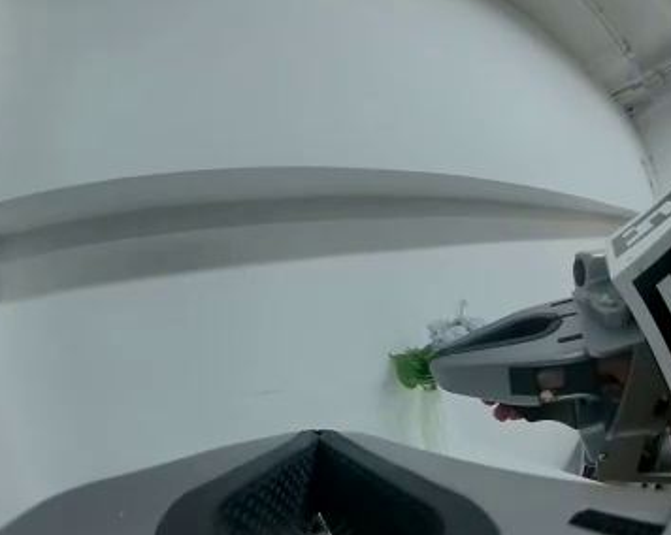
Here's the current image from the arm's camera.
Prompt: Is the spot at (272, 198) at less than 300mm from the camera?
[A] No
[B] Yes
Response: A

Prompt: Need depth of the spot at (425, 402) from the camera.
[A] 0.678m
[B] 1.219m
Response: A

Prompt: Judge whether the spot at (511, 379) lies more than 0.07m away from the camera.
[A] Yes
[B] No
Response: A

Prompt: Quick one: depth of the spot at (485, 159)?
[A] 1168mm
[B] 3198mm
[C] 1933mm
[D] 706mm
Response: D

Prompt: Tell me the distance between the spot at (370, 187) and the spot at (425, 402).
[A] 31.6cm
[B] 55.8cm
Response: B

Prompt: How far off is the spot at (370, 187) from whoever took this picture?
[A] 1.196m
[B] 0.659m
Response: B

